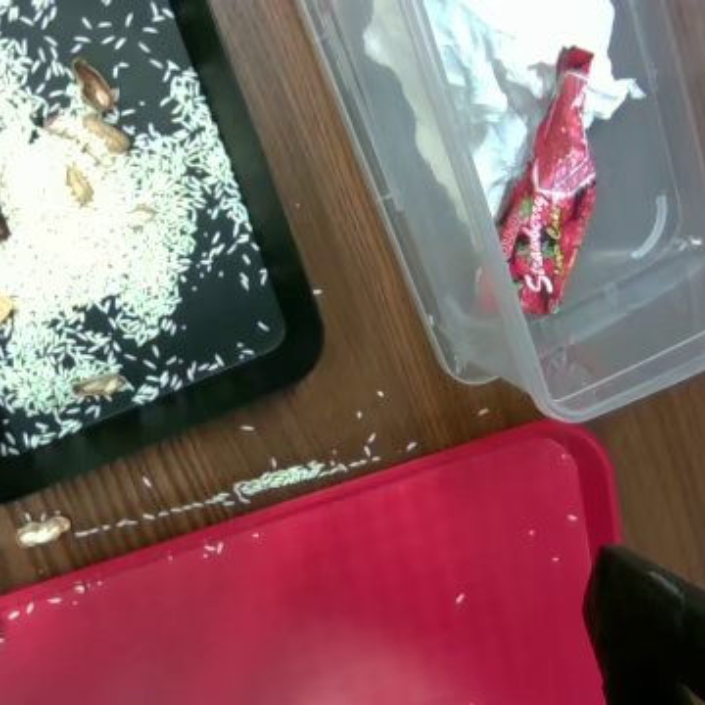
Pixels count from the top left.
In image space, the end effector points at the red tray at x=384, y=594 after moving down.
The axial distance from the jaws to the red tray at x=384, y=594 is 205 mm.
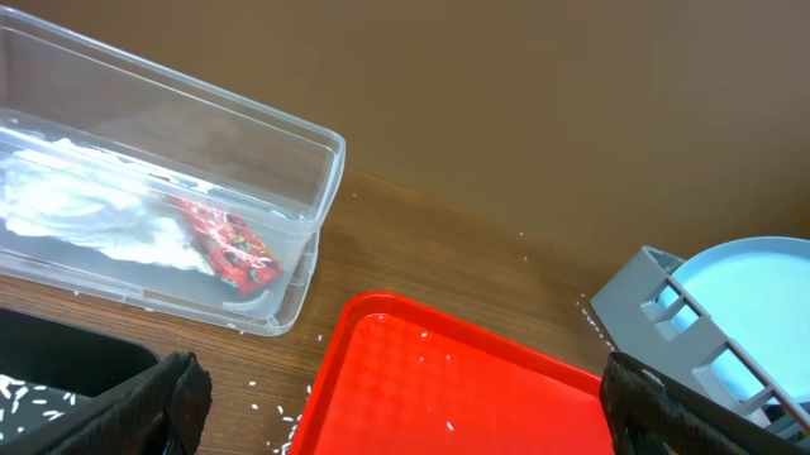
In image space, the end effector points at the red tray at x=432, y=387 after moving down.
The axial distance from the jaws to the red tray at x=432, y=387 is 163 mm.
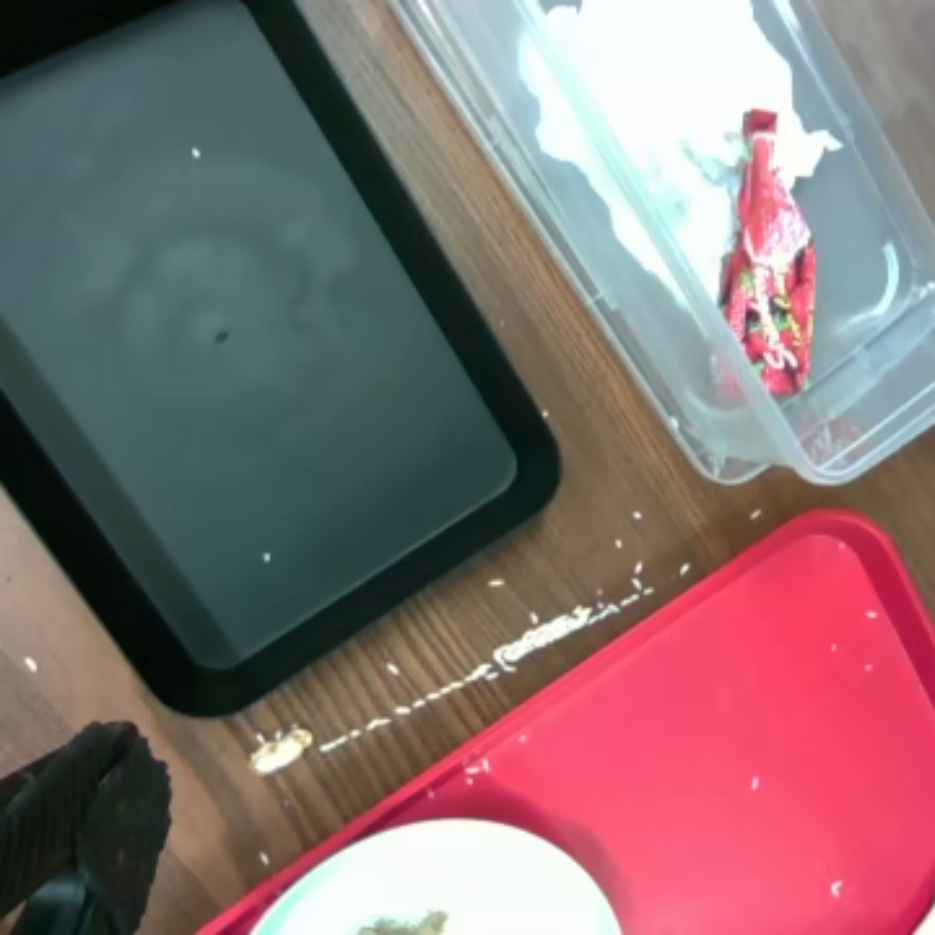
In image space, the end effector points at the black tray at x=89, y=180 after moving up.
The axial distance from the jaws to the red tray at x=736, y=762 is 250 mm.
